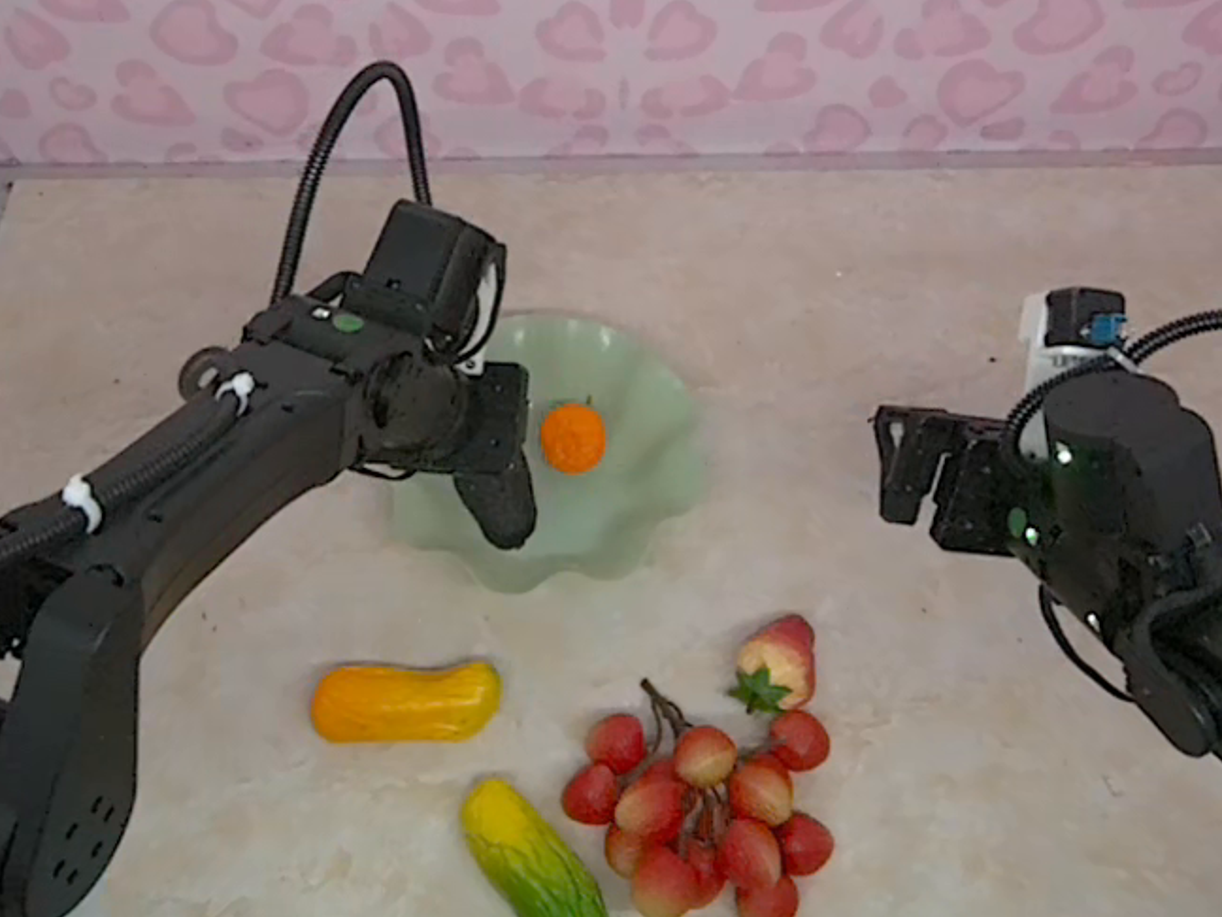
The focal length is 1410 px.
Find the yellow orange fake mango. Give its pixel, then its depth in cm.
(451, 700), 88.8 cm
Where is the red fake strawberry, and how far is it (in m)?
(776, 663), 0.888 m
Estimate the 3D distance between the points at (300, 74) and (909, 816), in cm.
74.5
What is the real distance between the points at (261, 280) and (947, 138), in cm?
61.3
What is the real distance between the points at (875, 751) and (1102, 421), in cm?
38.2
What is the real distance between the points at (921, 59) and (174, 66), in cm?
63.0
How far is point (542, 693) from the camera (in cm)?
92.3
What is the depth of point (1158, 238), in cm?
120.3
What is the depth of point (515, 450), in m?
0.82
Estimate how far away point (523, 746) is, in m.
0.91
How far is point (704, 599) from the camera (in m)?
0.97
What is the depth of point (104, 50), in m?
1.17
